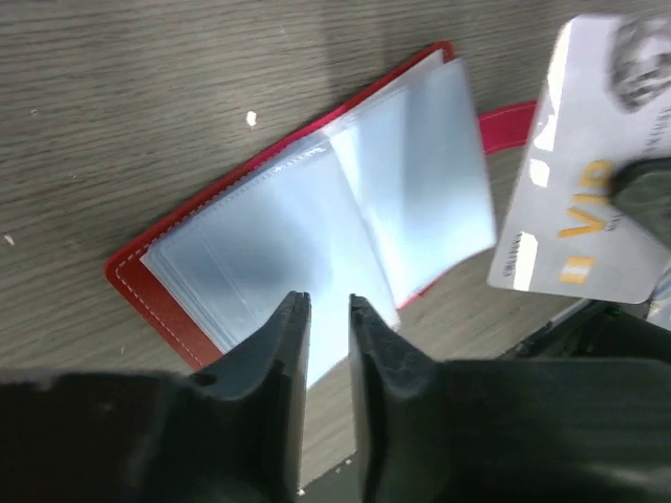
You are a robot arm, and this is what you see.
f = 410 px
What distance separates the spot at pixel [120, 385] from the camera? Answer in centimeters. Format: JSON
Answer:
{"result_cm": 3.3}
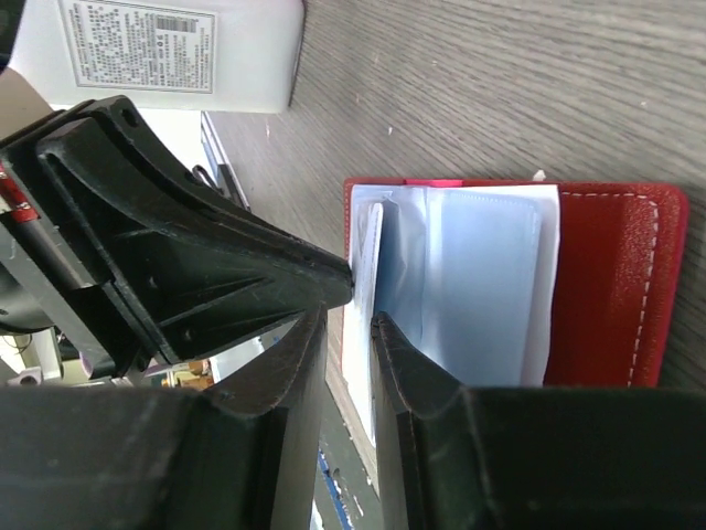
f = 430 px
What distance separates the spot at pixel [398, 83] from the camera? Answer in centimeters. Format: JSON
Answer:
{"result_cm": 17.0}
